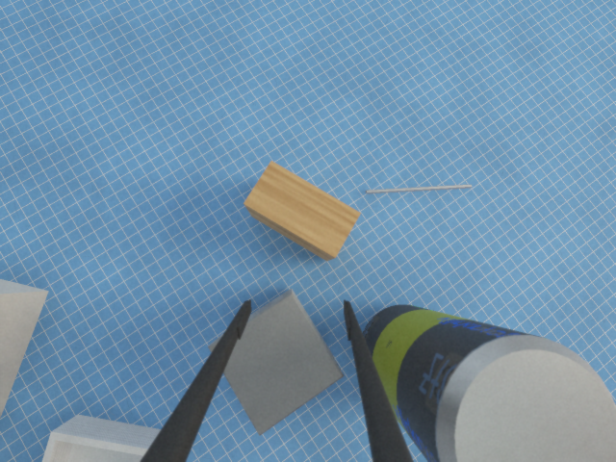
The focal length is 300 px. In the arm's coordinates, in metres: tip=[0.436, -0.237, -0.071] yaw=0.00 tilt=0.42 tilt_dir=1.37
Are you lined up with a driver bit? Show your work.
Driver bit: pixel (418, 189)
Where the gripper would land: (296, 301)
Gap right in the picture ≈ 0.096 m
Gap up in the picture ≈ 0.082 m
Picture right, in the arm's axes = (cos(yaw), sin(yaw)) = (cos(0.00), sin(0.00)) = (1.000, 0.000)
Picture up, in the arm's axes = (-sin(yaw), cos(yaw)) = (0.000, 1.000)
Move = gap right * picture right + gap up * picture up = 0.096 * (1.000, 0.000) + 0.082 * (0.000, 1.000) = (0.096, 0.082) m
Target = tip + move = (0.436, -0.237) + (0.096, 0.082) = (0.532, -0.155) m
Length of the move = sqrt(0.096^2 + 0.082^2) = 0.126 m
Lined up (within 0.02 m)? 0.126 >= 0.02, so no
